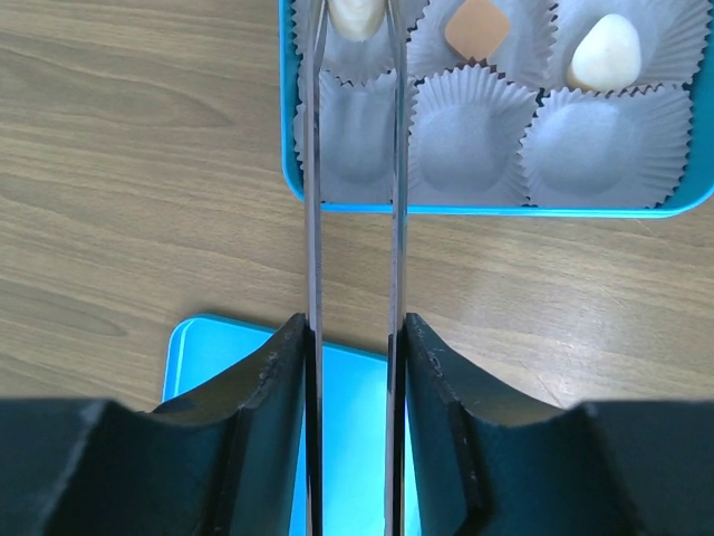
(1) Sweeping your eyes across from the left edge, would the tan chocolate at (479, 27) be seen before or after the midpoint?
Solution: after
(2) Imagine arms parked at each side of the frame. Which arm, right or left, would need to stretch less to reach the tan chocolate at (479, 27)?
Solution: right
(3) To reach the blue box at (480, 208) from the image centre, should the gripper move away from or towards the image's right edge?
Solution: towards
